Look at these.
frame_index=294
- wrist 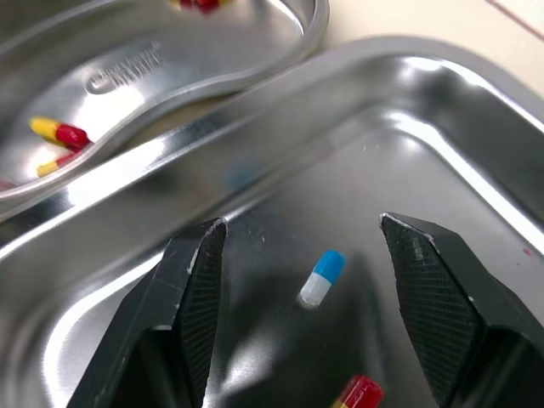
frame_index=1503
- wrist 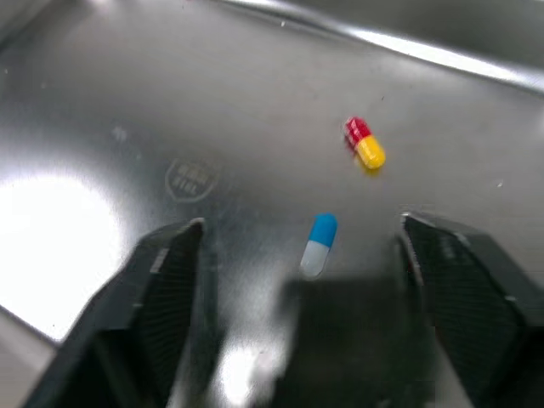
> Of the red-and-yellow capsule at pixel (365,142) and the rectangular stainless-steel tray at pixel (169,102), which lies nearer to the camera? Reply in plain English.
Comparing the red-and-yellow capsule at pixel (365,142) with the rectangular stainless-steel tray at pixel (169,102), the nearer to the camera is the red-and-yellow capsule.
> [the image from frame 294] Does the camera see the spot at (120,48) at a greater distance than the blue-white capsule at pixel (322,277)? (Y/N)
Y
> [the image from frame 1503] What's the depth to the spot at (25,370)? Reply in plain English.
The depth of the spot at (25,370) is 9.5cm.
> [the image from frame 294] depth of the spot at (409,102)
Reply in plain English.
The range from the camera to the spot at (409,102) is 13.1cm.
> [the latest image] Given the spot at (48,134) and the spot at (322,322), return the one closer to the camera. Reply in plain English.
The nearer to the camera, of the spot at (48,134) and the spot at (322,322), is the spot at (322,322).
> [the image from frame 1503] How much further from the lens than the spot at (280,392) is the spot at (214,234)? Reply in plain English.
Compared with the spot at (280,392), the spot at (214,234) is farther from the lens by 2.1cm.
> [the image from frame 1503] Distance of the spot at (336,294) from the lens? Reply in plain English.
The z-distance from the camera to the spot at (336,294) is 10.4cm.
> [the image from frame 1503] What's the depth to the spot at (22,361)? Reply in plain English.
Relative to the camera, the spot at (22,361) sits at a depth of 9.7cm.
